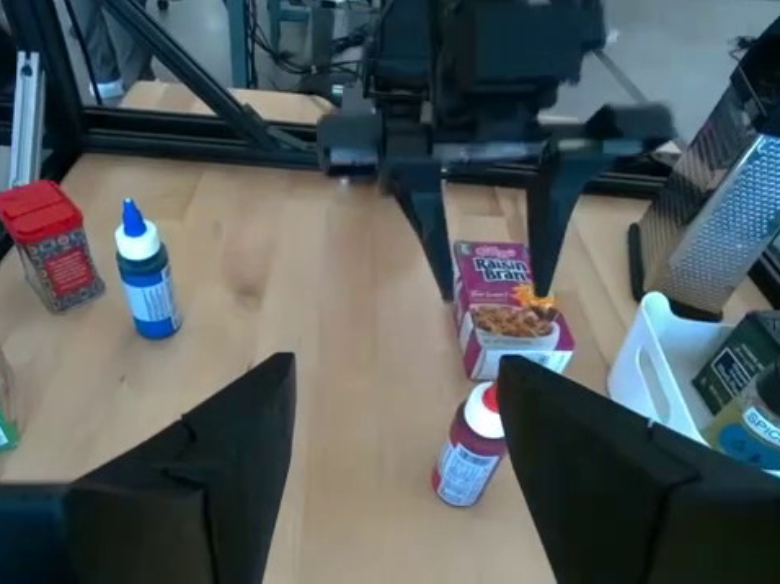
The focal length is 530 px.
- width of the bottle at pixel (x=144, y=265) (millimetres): 31
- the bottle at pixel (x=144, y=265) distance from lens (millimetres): 361
